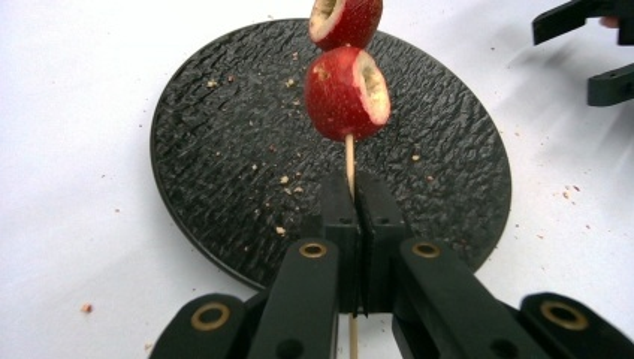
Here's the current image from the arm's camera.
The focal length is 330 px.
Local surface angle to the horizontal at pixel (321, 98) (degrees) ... 64
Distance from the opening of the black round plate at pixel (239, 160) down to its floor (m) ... 0.014
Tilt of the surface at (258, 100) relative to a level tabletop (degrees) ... 7
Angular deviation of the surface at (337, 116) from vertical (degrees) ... 23
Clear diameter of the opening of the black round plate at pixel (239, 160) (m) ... 0.193
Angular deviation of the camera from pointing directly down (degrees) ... 33
